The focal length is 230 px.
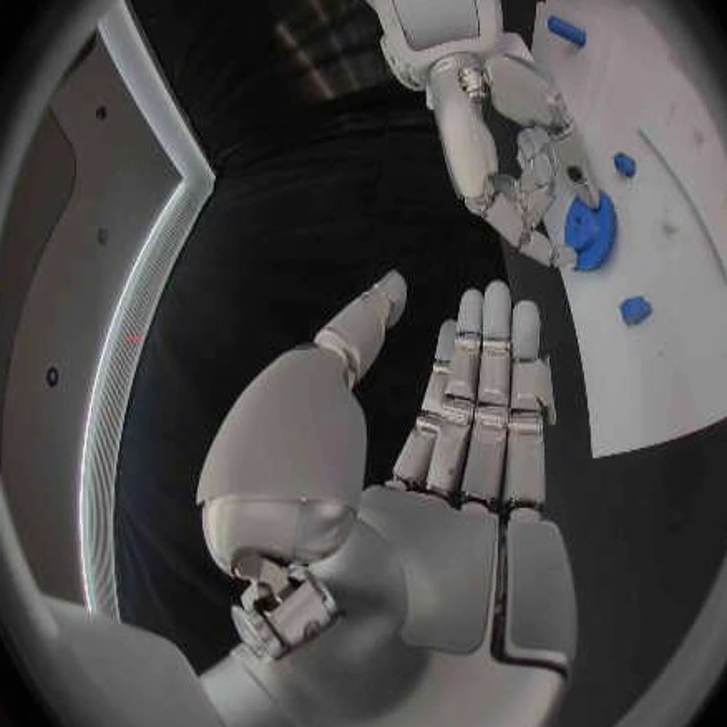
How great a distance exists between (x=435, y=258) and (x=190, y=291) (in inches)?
45.97

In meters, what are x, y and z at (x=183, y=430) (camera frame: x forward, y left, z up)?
(0.720, 0.716, -0.214)

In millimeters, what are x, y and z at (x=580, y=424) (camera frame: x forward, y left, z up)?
(172, -236, -55)

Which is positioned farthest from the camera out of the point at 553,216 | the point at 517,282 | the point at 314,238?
the point at 314,238

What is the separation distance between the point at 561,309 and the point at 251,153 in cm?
175.8

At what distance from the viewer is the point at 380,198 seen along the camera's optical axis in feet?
2.844

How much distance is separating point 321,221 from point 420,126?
77.1cm

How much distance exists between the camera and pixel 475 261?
69.5 cm

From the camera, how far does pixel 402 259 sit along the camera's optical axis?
755 millimetres

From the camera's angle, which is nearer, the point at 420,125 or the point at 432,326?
the point at 432,326

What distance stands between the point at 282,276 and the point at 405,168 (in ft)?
2.276

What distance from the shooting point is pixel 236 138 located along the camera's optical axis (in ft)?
3.479

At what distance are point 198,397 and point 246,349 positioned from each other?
10.43 inches

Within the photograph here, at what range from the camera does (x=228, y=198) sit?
3.725 feet

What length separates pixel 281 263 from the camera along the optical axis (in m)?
0.859

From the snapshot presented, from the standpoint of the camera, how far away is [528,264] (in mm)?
298

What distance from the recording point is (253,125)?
3.388ft

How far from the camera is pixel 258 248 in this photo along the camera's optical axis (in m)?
0.921

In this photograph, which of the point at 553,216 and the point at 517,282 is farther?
the point at 517,282

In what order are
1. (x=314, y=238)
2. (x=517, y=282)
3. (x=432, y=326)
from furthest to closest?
1. (x=314, y=238)
2. (x=432, y=326)
3. (x=517, y=282)

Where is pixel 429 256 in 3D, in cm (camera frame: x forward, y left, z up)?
(73.8, -22.9, 30.4)

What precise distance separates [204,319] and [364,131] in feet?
3.907
